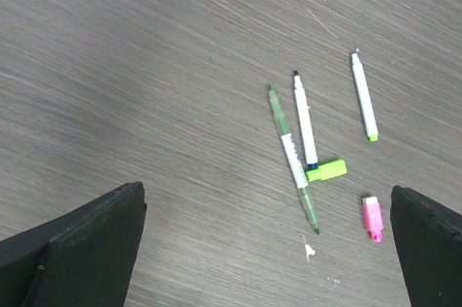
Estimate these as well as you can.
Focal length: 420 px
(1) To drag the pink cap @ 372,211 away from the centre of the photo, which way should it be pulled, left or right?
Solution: right
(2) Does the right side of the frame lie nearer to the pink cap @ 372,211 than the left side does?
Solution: yes
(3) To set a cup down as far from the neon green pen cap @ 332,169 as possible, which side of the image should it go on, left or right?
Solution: left
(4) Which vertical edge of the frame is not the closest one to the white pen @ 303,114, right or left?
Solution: left
